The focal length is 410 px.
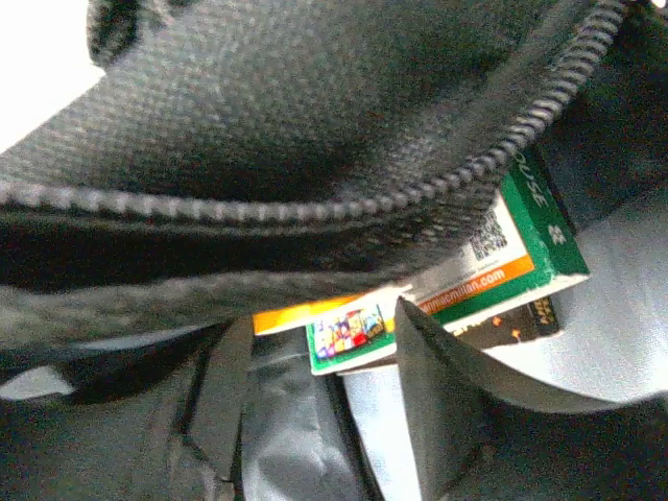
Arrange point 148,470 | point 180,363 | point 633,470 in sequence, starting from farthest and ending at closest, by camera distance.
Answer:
point 180,363
point 148,470
point 633,470

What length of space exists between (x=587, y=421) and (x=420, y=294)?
99mm

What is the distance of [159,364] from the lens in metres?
0.088

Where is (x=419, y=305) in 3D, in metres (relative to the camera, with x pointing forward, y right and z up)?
(0.142, 0.029, -0.018)

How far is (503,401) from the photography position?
0.065m

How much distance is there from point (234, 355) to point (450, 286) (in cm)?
7.0

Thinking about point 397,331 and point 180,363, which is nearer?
point 180,363

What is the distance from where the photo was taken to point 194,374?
85 mm

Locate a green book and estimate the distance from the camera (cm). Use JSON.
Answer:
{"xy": [522, 235], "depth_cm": 11.3}

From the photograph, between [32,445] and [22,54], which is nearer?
[32,445]

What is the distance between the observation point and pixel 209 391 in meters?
0.095

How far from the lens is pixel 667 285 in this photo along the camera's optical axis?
134mm

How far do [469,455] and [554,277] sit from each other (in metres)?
0.057

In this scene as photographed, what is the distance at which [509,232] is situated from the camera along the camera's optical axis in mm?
116

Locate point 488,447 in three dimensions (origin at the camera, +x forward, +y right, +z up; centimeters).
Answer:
(6.5, 2.5, -3.1)

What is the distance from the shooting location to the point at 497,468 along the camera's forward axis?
0.062 m

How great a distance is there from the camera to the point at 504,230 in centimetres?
11.7

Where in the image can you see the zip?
(314, 214)
